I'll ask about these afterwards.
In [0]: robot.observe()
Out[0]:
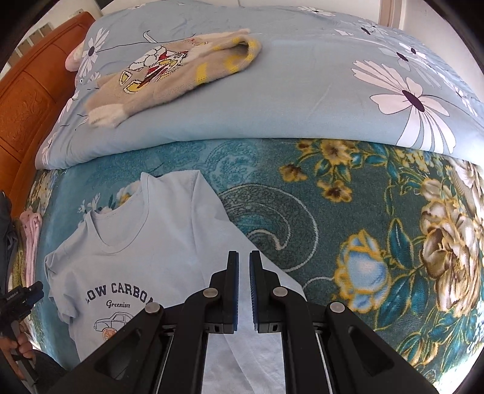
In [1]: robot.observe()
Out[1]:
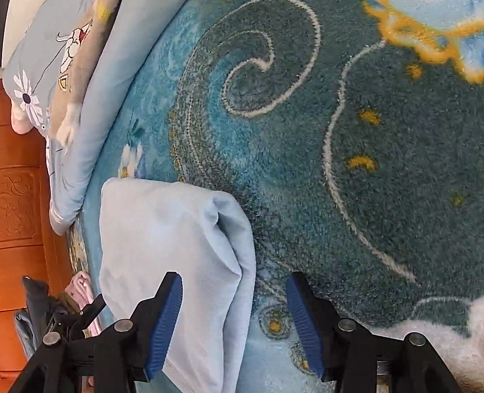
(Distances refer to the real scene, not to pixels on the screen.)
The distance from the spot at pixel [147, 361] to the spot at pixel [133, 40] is 290 mm.
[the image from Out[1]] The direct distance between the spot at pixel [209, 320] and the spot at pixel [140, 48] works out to 285 mm.
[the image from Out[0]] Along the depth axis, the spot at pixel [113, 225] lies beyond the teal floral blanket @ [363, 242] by 78 mm.
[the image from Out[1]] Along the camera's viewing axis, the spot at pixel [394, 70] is 89 mm out.
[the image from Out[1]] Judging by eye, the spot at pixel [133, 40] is 219 mm from the camera.
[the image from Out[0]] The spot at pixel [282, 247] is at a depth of 187 mm.
